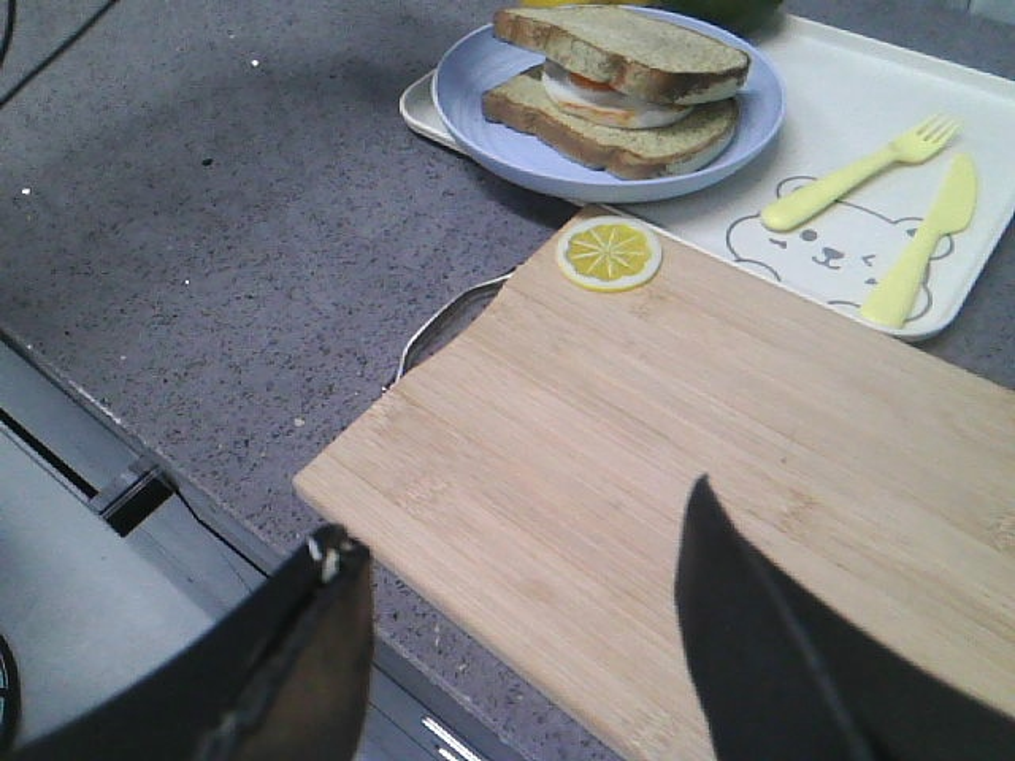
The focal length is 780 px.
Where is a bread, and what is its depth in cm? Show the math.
Pixel: (631, 154)
Endpoints: (482, 104), (725, 147)
Apparent span = √((725 − 482)² + (147 − 104)²) = 247 px
True span ≈ 15.8 cm
Distance from the camera = focal length × true span ÷ apparent span = 780 × 15.8 ÷ 247 = 49.9 cm
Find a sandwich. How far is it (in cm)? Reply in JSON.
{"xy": [631, 91], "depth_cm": 45.2}
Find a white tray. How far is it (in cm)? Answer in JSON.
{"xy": [858, 91], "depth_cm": 54.6}
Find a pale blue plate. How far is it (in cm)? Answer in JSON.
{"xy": [481, 62], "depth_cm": 55.0}
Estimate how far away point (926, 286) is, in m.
0.427
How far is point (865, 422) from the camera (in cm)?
36.0
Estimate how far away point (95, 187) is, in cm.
52.2
